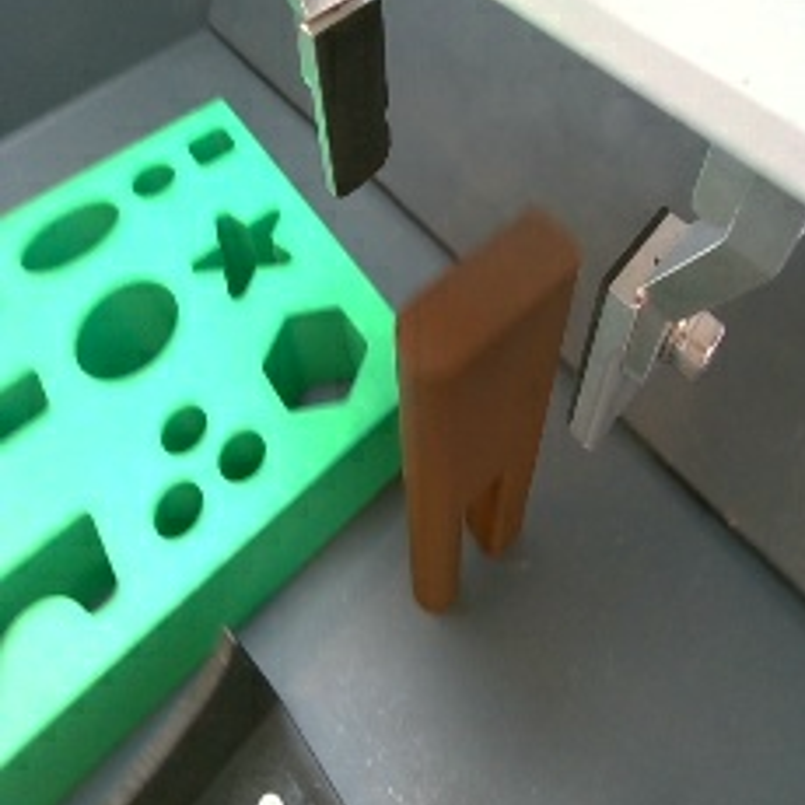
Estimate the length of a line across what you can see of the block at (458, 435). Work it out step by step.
Real size: about 15.0 cm
Endpoints: (422, 605), (502, 231)
Apparent size = sqrt((502 - 422)^2 + (605 - 231)^2) = 382 px
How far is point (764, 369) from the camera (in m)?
0.273
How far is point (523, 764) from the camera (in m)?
0.241
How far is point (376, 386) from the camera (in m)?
0.270
